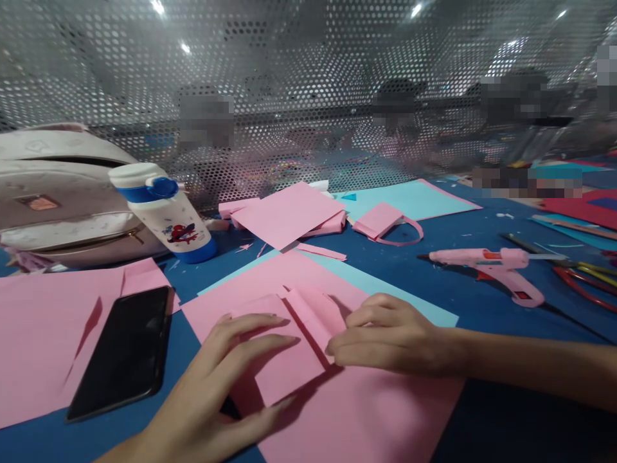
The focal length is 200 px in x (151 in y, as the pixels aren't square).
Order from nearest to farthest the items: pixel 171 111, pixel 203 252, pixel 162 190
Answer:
pixel 162 190
pixel 203 252
pixel 171 111

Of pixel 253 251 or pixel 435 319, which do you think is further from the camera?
pixel 253 251

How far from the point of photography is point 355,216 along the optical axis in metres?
0.467

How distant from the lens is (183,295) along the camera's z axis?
30.4cm

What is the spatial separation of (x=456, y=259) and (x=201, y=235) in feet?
1.318

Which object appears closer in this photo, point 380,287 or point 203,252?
point 380,287

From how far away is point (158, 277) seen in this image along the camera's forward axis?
32.8 cm

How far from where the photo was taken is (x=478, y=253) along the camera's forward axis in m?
0.280

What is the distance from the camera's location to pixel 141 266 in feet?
1.075

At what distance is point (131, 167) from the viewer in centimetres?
24.1

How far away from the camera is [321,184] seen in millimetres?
496

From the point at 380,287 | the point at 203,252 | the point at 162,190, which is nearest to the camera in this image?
the point at 162,190

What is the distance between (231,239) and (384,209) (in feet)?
1.109

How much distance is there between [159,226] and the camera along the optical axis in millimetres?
282

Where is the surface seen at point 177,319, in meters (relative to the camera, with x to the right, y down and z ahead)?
(-0.183, 0.163, 0.273)

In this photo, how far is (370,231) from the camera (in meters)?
0.390

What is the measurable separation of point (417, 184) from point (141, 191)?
0.662m

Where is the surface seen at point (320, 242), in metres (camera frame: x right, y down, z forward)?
(0.023, 0.028, 0.402)

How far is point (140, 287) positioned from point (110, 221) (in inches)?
5.68

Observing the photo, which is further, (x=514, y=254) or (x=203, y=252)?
(x=203, y=252)

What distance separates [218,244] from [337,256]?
0.818 ft

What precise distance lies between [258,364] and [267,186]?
53.9 cm

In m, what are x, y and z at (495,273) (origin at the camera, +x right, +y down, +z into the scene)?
(0.244, 0.073, 0.277)
